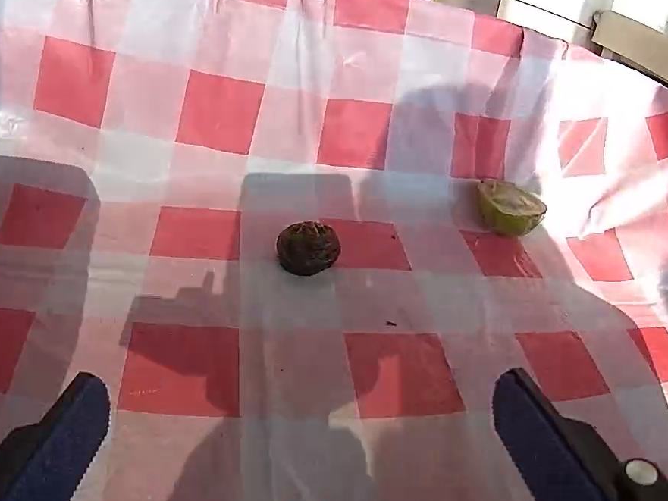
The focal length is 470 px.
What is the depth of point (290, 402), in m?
0.21
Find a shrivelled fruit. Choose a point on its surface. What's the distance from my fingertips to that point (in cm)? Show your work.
Where the fingertips would meet: at (302, 368), depth ≈ 13.1 cm
Shrivelled fruit: at (307, 248), depth ≈ 28.4 cm
Forward = object depth − fingertip depth = 28.4 − 13.1 = 15.3 cm
Right of the fingertips ≈ 0.2 cm
Down from the fingertips ≈ -3.3 cm
Straight-line distance = √(forward² + right² + down²) = √(15.3² + 0.2² + (-3.3)²) = 15.7 cm
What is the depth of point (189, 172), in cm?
34.2
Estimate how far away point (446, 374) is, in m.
0.24
